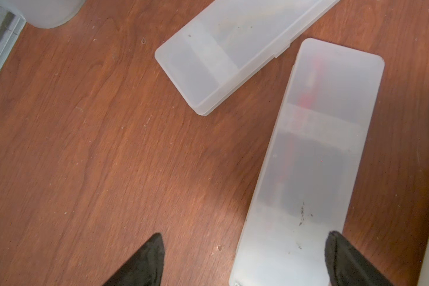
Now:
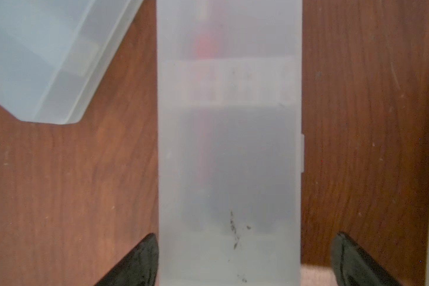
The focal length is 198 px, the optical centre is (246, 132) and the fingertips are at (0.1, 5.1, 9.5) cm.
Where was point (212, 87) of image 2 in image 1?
[308, 126]
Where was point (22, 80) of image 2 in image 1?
[195, 84]
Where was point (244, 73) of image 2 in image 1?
[328, 124]
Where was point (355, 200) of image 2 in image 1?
[377, 228]
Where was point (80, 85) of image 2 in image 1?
[221, 97]
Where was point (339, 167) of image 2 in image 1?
[371, 202]
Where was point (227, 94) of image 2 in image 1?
[316, 133]
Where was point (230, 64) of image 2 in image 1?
[322, 116]
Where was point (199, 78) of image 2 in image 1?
[302, 118]
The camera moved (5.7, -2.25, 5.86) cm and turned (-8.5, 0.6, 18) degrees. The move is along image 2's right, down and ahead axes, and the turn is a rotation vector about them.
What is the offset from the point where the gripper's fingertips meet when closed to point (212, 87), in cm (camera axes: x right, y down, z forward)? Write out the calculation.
In image 1: (308, 126)
Lens distortion: small
Corrected for the turn = (308, 126) rotated by (8.5, -0.6, -18) degrees = (298, 78)
Disparity in x = 298 - 212 = 86 px
Pixels from centre = 298 - 246 = 52 px
Depth = (focal length · move right - pixels from centre · move ahead) / disparity = (198 · 5.7 - 52 · 5.86) / 86 = (1128.6 - 304.72) / 86 = 823.88 / 86 = 9.6 cm
Right of the camera ≈ -1.7 cm
Down from the camera ≈ -2.0 cm
Offset = (right, down, depth) - fingertips = (-1.7, -2.0, 9.6) - (0.1, 5.1, 9.5) = (-1.8, -7.1, 0.1) cm
If I closed now, would that point be between the fingertips? no
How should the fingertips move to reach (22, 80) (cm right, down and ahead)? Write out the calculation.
In image 1: (195, 84)
Lens distortion: small
Corrected for the turn = (195, 84) rotated by (8.5, -0.6, -18) degrees = (173, 72)
Disparity in x = 173 - 22 = 151 px
Pixels from centre = 173 - 246 = -73 px
Depth = (focal length · move right - pixels from centre · move ahead) / disparity = (198 · 5.7 - (-73) · 5.86) / 151 = (1128.6 - (-427.78)) / 151 = 1556.38 / 151 = 10.3 cm
Right of the camera ≈ -11.7 cm
Down from the camera ≈ -2.5 cm
Offset = (right, down, depth) - fingertips = (-11.7, -2.5, 10.3) - (0.1, 5.1, 9.5) = (-11.8, -7.6, 0.8) cm
If I closed now, would that point be between the fingertips? no
